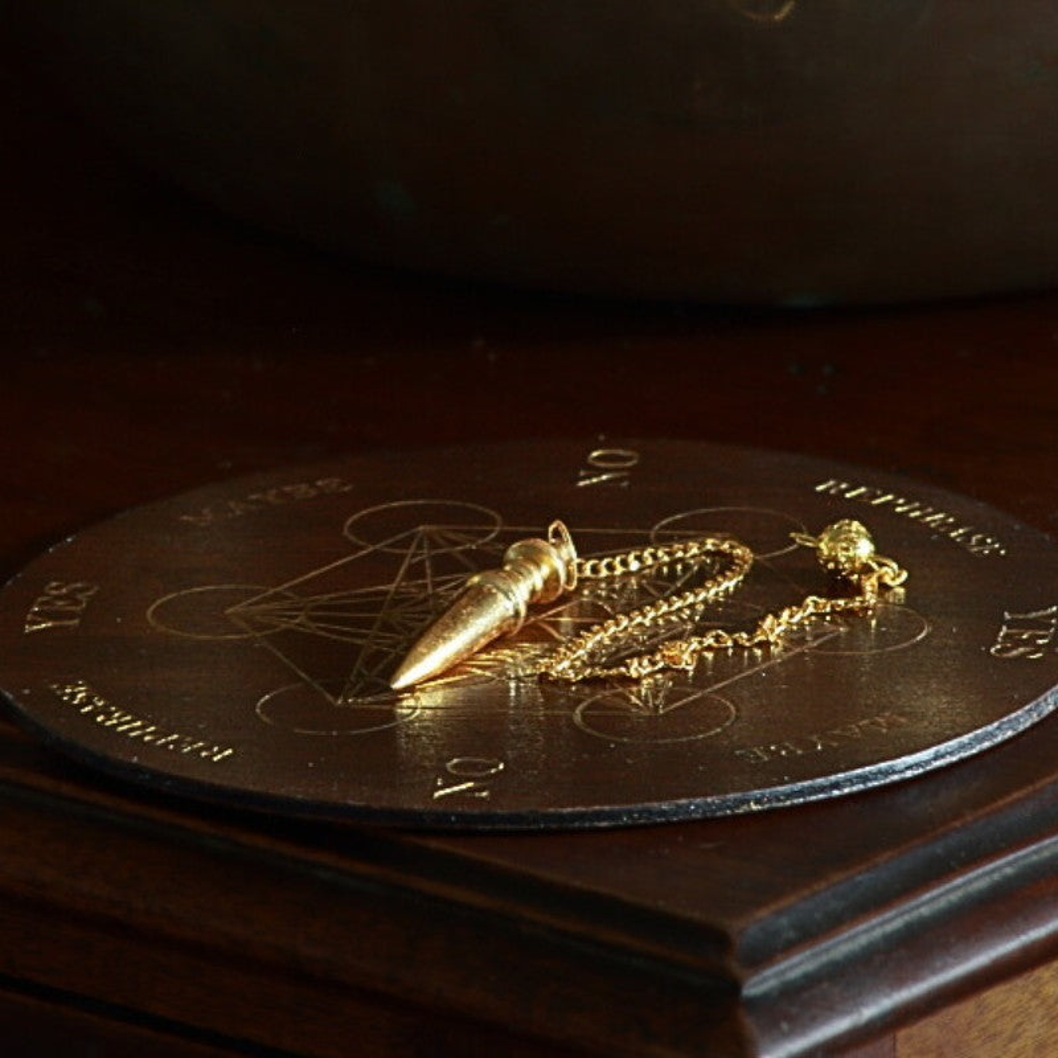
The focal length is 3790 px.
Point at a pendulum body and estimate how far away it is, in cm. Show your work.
Pixel: (492, 605)
Endpoints: (392, 687), (571, 541)
Span in pixels = sqrt((571 - 392)**2 + (687 - 541)**2) = 231 px
Real span ~ 3.2 cm
Depth = focal length * real span / span in pixels = 3790 * 3.2 / 231 = 52.5 cm
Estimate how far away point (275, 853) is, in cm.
47.6
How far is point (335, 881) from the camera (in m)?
0.473
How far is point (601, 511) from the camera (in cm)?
57.3
